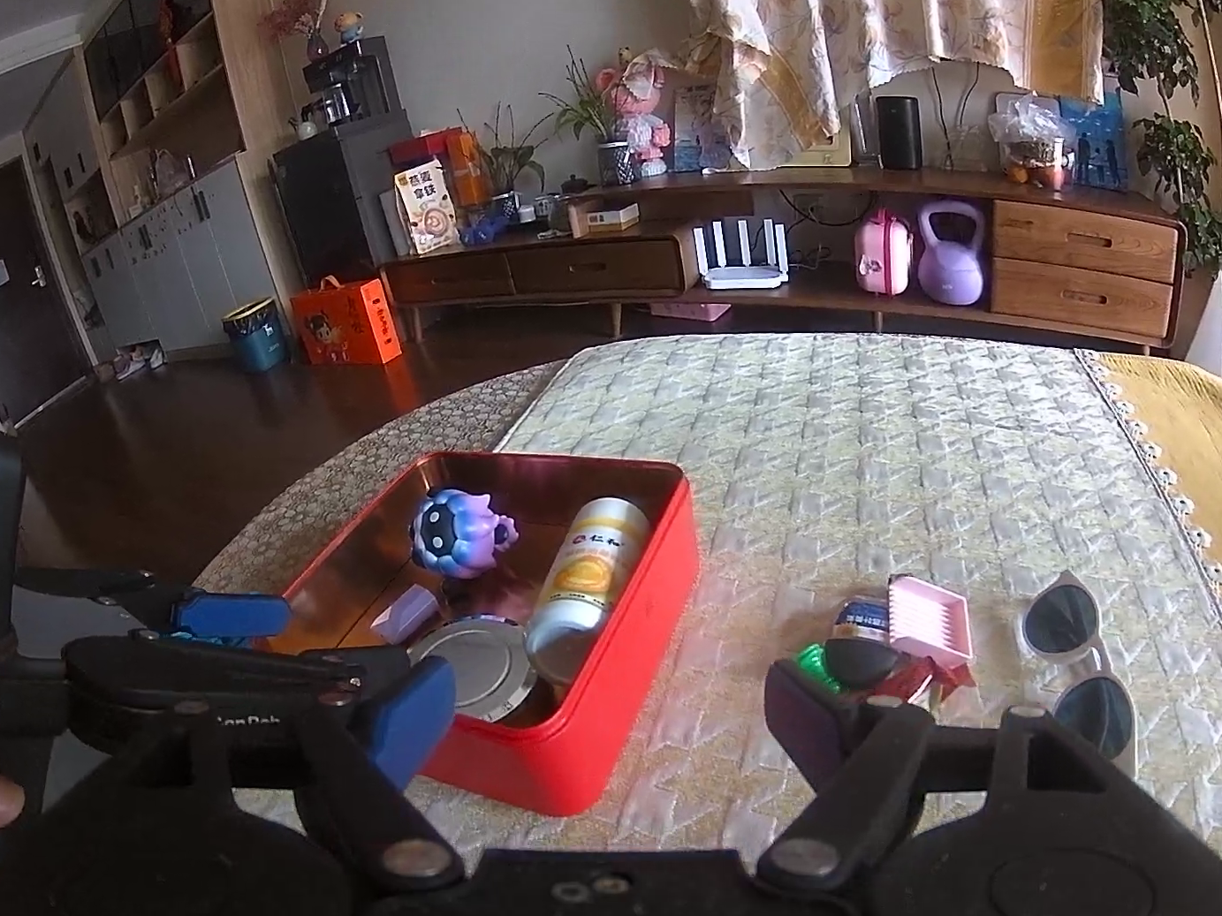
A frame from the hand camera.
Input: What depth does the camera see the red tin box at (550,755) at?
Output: Estimated at 23.2 centimetres.
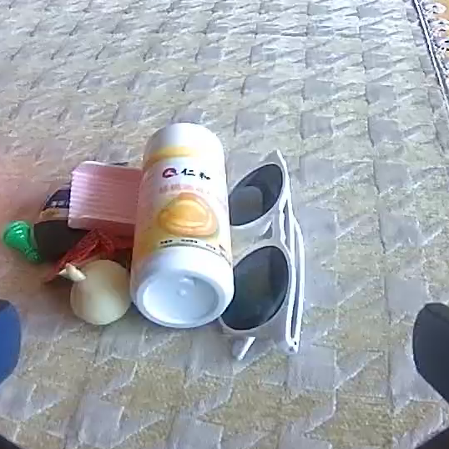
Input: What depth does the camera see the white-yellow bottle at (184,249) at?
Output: Estimated at 25.5 centimetres.
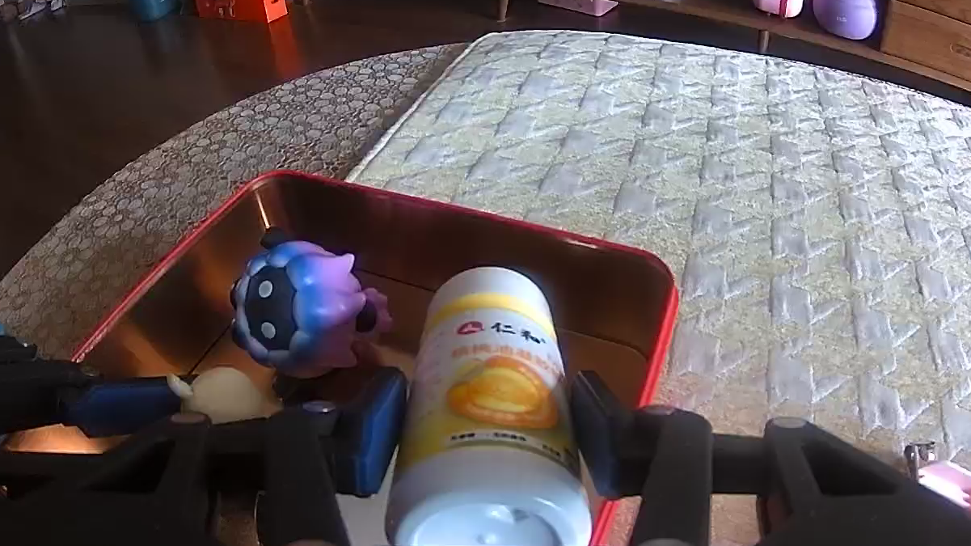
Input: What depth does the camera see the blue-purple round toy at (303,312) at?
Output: Estimated at 20.4 centimetres.
